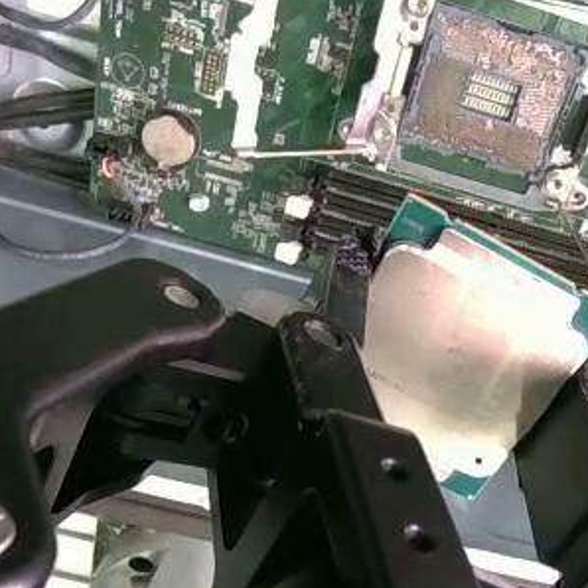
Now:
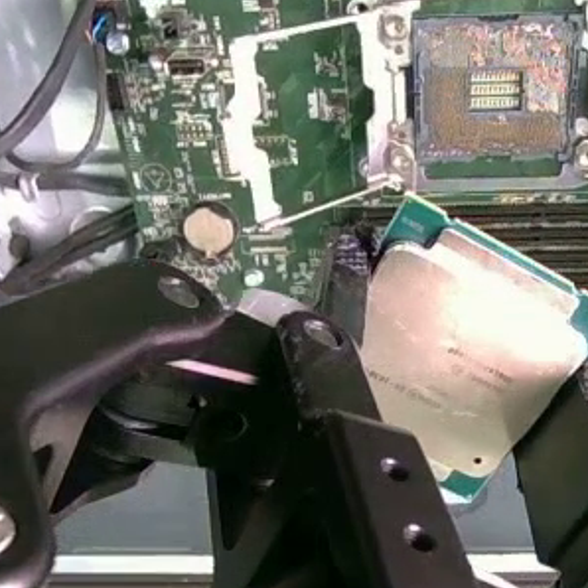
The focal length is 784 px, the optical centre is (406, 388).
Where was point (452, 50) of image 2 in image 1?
[464, 44]
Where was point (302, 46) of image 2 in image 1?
out of view
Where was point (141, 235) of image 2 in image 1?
[92, 124]
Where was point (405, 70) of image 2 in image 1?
[414, 47]
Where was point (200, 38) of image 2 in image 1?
out of view
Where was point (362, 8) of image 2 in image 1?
out of view
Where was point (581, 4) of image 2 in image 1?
out of view
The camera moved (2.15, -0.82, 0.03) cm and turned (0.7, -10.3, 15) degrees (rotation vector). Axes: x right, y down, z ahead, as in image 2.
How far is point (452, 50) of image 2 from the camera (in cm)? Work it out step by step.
In image 1: (464, 44)
Lens distortion: small
Without the rotation = (464, 44) rotated by (-0.7, 10.3, -15) degrees = (514, 27)
Shift in x = 514 - 452 = 62 px
Pixels from centre = 514 - 406 = 108 px
Depth = (focal length * move right - pixels from centre * move ahead) / shift = (784 * 2.15 - 108 * 0.03) / 62 = (1685.6 - 3.24) / 62 = 1682.36 / 62 = 27.1 cm
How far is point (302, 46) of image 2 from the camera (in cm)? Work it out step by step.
In image 1: out of view, so can't triangulate
Depth: about 27.7 cm
